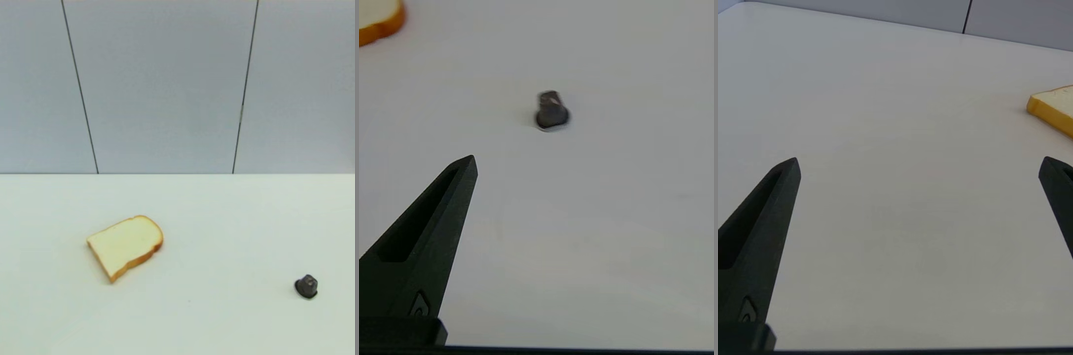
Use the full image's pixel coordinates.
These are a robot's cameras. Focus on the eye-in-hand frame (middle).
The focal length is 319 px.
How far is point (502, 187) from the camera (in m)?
0.267
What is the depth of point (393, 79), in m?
0.362
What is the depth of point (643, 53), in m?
0.366
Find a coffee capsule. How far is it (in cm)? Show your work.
Pixel: (550, 111)
Opposite edges: (545, 91), (554, 126)
Size in pixels = sqrt((554 - 545)**2 + (126 - 91)**2) = 36 px
Physical size ~ 3.3 cm
Distance = focal length * physical size / size in pixels = 319 * 3.3 / 36 = 29.2 cm
